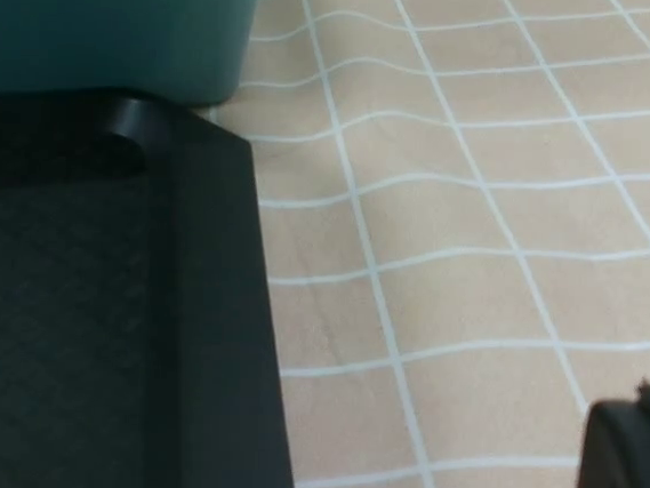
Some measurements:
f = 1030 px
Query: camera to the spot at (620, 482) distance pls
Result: Looks like 9.6 centimetres.
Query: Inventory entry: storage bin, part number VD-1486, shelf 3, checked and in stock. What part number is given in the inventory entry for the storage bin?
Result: VD-1486
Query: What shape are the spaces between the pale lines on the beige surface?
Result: Roughly square
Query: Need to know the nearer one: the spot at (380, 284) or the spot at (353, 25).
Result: The spot at (380, 284), by the look of it.
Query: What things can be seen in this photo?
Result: A black tray, part of a teal container, a beige surface with white lines, and a dark object at the lower right edge.
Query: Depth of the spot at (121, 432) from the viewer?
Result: Looks like 28.9 centimetres.
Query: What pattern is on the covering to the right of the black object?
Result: A grid of white lines
